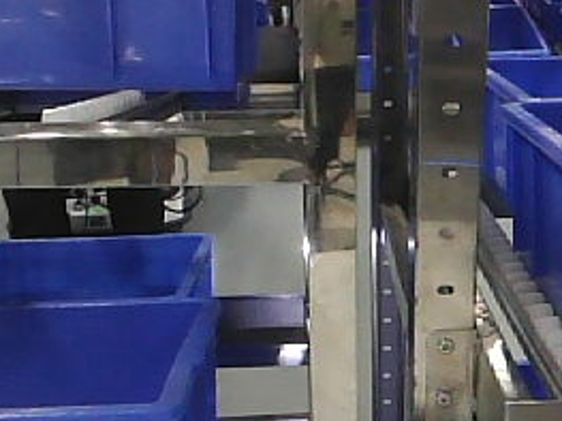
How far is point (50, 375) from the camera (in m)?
1.150
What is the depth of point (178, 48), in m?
1.108
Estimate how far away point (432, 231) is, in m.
0.810
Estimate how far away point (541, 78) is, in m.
1.587
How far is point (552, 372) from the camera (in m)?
0.878
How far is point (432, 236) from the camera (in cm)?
81.2
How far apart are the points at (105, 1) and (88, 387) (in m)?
0.414
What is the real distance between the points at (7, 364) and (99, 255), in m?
0.428
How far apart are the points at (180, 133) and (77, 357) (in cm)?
48.4
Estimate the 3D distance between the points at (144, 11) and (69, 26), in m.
0.081
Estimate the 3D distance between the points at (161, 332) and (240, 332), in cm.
47.5
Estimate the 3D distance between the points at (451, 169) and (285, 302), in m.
0.847
